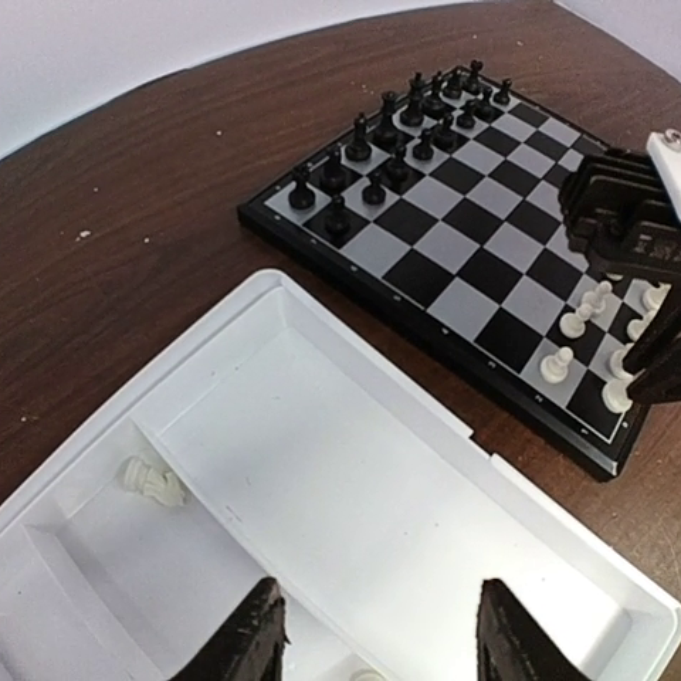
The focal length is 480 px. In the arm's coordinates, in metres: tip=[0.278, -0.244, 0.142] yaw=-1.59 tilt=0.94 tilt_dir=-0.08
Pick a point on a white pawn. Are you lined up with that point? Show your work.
White pawn: at (555, 365)
Where the gripper would land if it went straight down: (360, 601)
Error right in the picture ≈ 0.103 m
Error up in the picture ≈ 0.118 m
Picture right, in the arm's axes = (cos(yaw), sin(yaw)) = (cos(-1.59), sin(-1.59)) = (-0.019, -1.000)
Picture up, in the arm's axes = (-sin(yaw), cos(yaw)) = (1.000, -0.019)
Move = error right × picture right + error up × picture up = 0.103 × (-0.019, -1.000) + 0.118 × (1.000, -0.019) = (0.116, -0.105) m
Goal = tip + move = (0.278, -0.244) + (0.116, -0.105) = (0.394, -0.349) m
Length of the move = √(0.116² + (-0.105)²) = 0.156 m
Lined up (within 0.02 m)? 0.156 ≥ 0.02, so no
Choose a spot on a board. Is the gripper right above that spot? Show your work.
Board: at (464, 261)
Where the gripper would land if it went straight down: (360, 601)
Error right in the picture ≈ 0.058 m
Error up in the picture ≈ 0.190 m
Picture right, in the arm's axes = (cos(yaw), sin(yaw)) = (cos(-1.59), sin(-1.59)) = (-0.019, -1.000)
Picture up, in the arm's axes = (-sin(yaw), cos(yaw)) = (1.000, -0.019)
Move = error right × picture right + error up × picture up = 0.058 × (-0.019, -1.000) + 0.190 × (1.000, -0.019) = (0.189, -0.062) m
Goal = tip + move = (0.278, -0.244) + (0.189, -0.062) = (0.467, -0.306) m
Length of the move = √(0.189² + (-0.062)²) = 0.199 m
Lined up (within 0.02 m)? 0.199 ≥ 0.02, so no
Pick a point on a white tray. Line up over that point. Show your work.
White tray: at (334, 481)
Where the gripper would land if it went straight down: (360, 601)
Error right in the picture ≈ -0.014 m
Error up in the picture ≈ 0.059 m
Picture right, in the arm's axes = (cos(yaw), sin(yaw)) = (cos(-1.59), sin(-1.59)) = (-0.019, -1.000)
Picture up, in the arm's axes = (-sin(yaw), cos(yaw)) = (1.000, -0.019)
Move = error right × picture right + error up × picture up = -0.014 × (-0.019, -1.000) + 0.059 × (1.000, -0.019) = (0.059, 0.013) m
Goal = tip + move = (0.278, -0.244) + (0.059, 0.013) = (0.337, -0.231) m
Length of the move = √(0.059² + 0.013²) = 0.060 m
Lined up before the move (within 0.02 m)? 0.060 ≥ 0.02, so no
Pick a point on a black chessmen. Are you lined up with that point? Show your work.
Black chessmen: at (302, 195)
Where the gripper would land if it went straight down: (360, 601)
Error right in the picture ≈ -0.043 m
Error up in the picture ≈ 0.233 m
Picture right, in the arm's axes = (cos(yaw), sin(yaw)) = (cos(-1.59), sin(-1.59)) = (-0.019, -1.000)
Picture up, in the arm's axes = (-sin(yaw), cos(yaw)) = (1.000, -0.019)
Move = error right × picture right + error up × picture up = -0.043 × (-0.019, -1.000) + 0.233 × (1.000, -0.019) = (0.234, 0.039) m
Goal = tip + move = (0.278, -0.244) + (0.234, 0.039) = (0.512, -0.205) m
Length of the move = √(0.234² + 0.039²) = 0.237 m
Lined up (within 0.02 m)? 0.237 ≥ 0.02, so no
